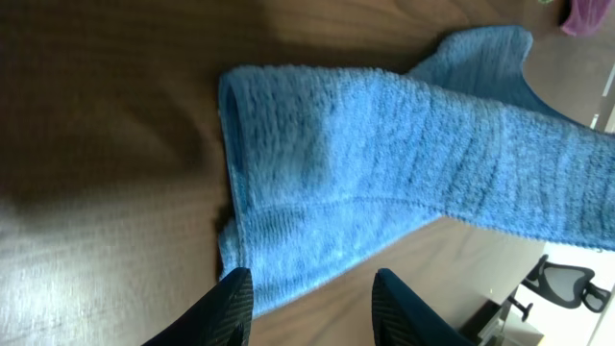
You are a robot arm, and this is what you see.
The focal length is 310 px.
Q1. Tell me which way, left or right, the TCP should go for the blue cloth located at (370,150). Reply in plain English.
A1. I'm going with right.

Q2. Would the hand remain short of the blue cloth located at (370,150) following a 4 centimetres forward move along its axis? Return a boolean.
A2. True

